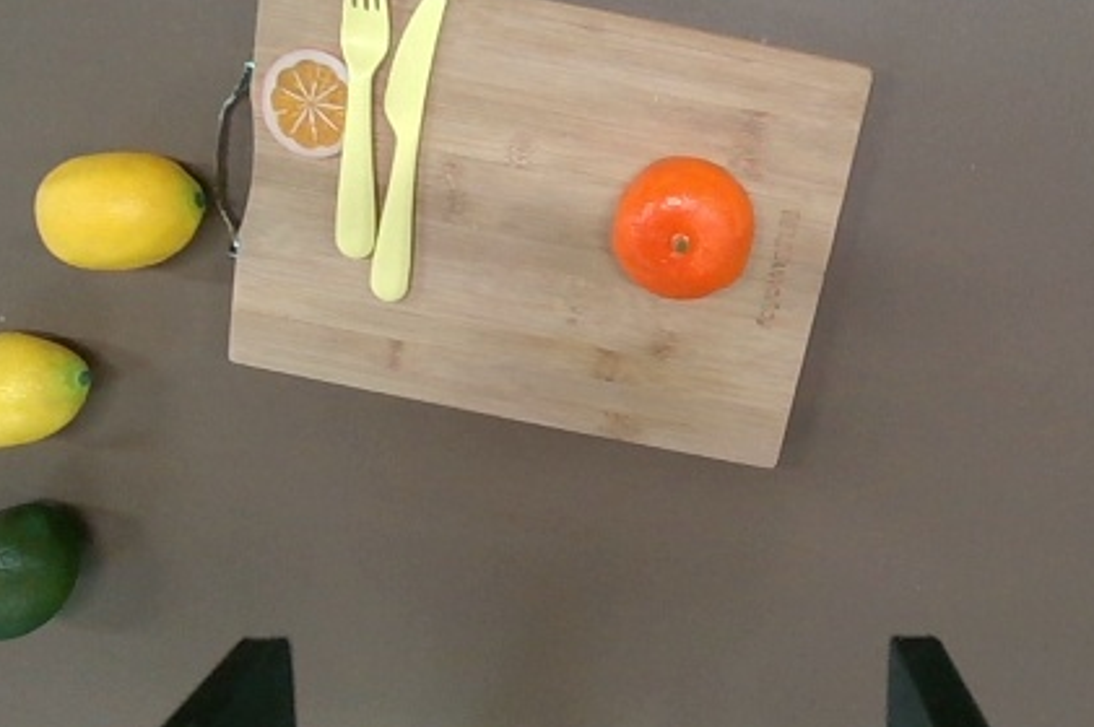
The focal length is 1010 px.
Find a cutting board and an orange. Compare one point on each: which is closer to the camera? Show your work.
Cutting board: pixel (526, 325), depth ≈ 57.6 cm
Orange: pixel (682, 242), depth ≈ 50.1 cm
Comparison: 50.1 < 57.6
Answer: orange
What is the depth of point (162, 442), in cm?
61.1
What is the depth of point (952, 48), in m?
0.541
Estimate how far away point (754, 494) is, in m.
0.610
